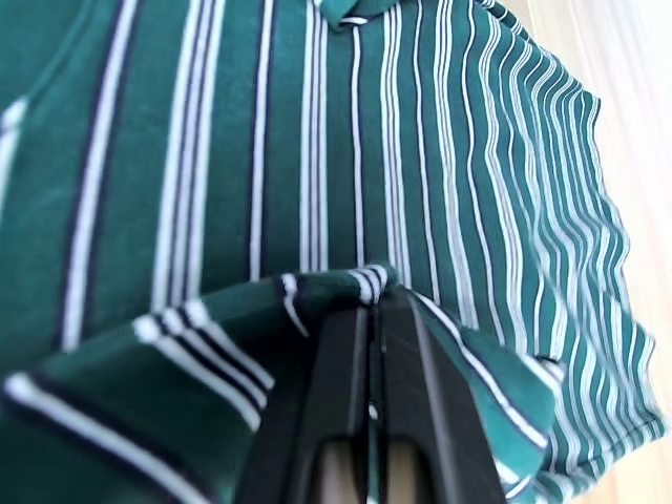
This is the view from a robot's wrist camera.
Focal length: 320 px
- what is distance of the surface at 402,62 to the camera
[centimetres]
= 16.2
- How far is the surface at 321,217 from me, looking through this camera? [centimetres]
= 12.1
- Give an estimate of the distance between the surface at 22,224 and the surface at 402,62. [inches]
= 6.6
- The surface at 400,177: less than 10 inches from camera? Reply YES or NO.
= YES
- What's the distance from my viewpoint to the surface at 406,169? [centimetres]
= 15.2
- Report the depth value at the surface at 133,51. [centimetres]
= 9.6
